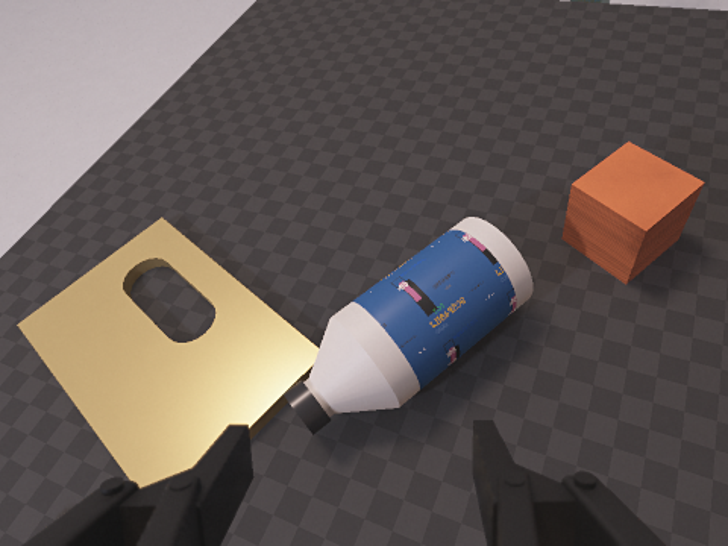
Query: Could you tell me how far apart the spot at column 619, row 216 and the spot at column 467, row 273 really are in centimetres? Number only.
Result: 10.8
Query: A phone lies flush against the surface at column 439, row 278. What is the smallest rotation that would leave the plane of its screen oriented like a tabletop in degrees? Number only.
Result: 7
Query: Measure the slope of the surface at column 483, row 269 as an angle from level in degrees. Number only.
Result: 28
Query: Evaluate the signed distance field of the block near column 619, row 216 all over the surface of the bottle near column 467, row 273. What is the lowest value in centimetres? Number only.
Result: 6.8
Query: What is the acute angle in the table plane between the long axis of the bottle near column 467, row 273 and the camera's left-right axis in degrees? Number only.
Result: 37
